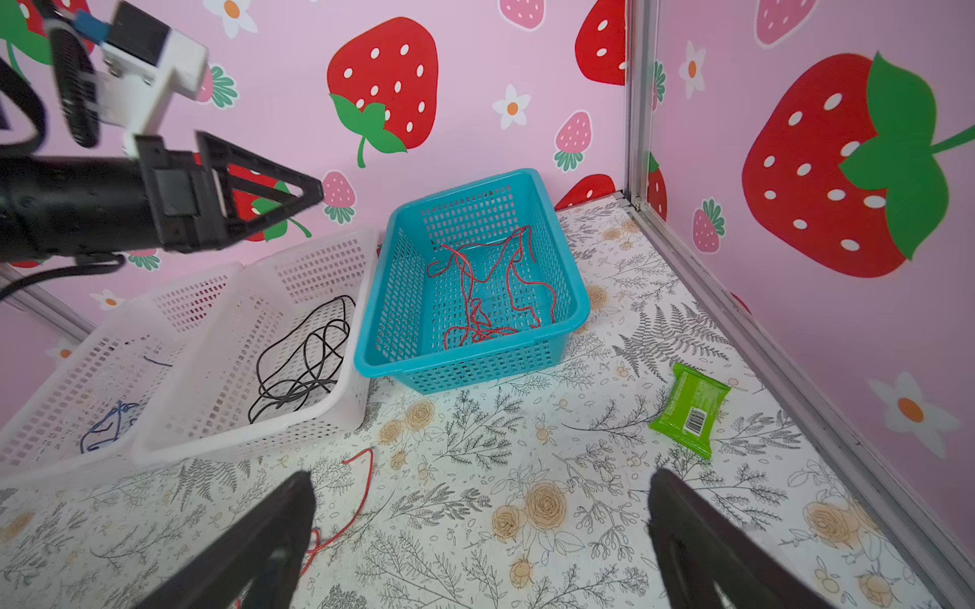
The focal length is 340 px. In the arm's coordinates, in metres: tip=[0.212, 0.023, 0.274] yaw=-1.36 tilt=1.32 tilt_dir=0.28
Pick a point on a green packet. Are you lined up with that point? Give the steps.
Green packet: at (688, 409)
Where the gripper would land if lowered straight down: below the image
Offset right in the image ~ 0.147 m
Offset up in the image ~ 0.154 m
Image right, in the arm's axes = (cos(yaw), sin(yaw)) = (cos(-1.36), sin(-1.36)) = (0.209, -0.978)
Image up, in the arm's axes = (-sin(yaw), cos(yaw)) = (0.978, 0.209)
Move = offset right * image right + offset up * image up = 0.147 * (0.209, -0.978) + 0.154 * (0.978, 0.209) = (0.181, -0.112) m
New position = tip + move = (0.212, 0.023) + (0.181, -0.112) = (0.393, -0.089) m
Length of the move = sqrt(0.181**2 + (-0.112)**2) = 0.213 m
Lined up (within 0.02 m)? 0.213 >= 0.02, so no
